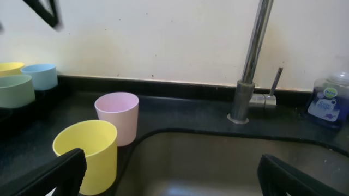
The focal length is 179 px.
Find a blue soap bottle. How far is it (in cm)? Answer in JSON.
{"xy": [328, 103], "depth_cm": 40.1}
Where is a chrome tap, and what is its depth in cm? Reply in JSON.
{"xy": [252, 60], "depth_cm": 35.5}
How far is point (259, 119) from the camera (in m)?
0.43
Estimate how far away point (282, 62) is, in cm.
47.4
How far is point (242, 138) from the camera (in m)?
0.38
